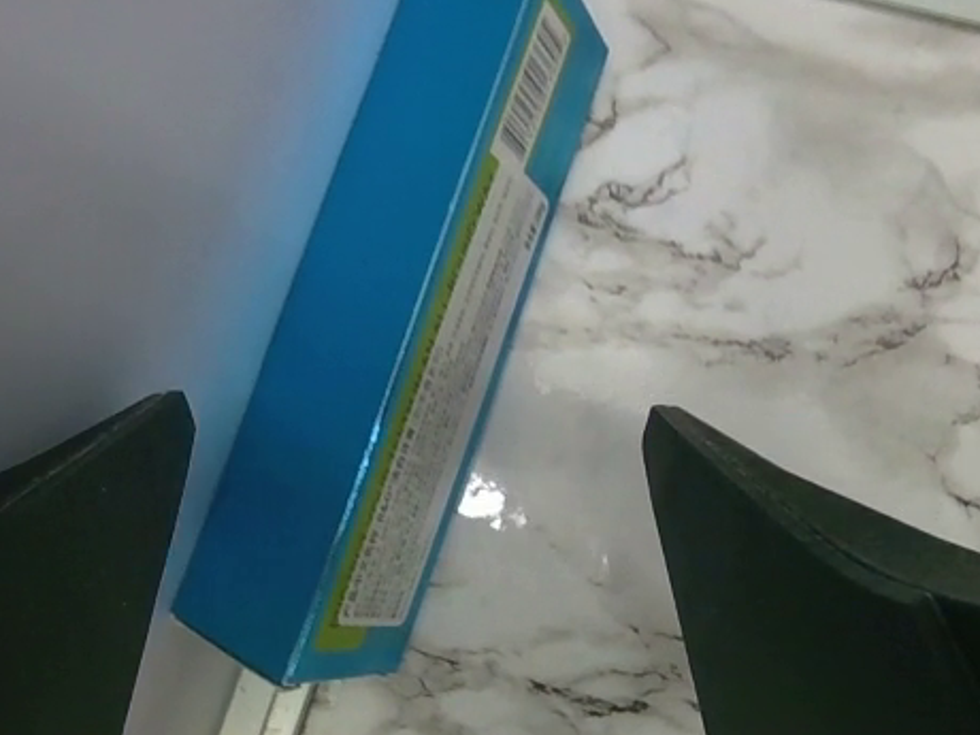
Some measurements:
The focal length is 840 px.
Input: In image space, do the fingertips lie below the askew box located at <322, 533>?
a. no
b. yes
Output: a. no
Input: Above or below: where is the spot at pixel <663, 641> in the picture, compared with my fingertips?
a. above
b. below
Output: b. below
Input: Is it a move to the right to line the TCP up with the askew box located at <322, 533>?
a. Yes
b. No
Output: b. No
